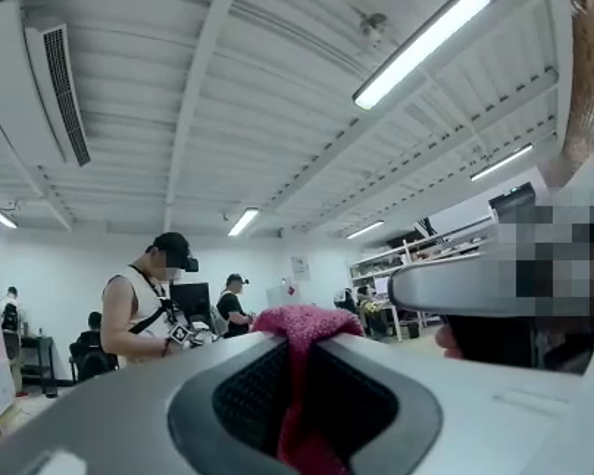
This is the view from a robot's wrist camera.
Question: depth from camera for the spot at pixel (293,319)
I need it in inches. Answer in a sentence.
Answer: Its depth is about 4.0 in.

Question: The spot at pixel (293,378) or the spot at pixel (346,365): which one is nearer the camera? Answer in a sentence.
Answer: The spot at pixel (346,365) is closest.

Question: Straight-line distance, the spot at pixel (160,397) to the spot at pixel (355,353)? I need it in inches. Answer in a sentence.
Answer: That's roughly 2.6 in.

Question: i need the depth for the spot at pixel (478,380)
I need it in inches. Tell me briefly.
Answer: Looks like 2.0 in.

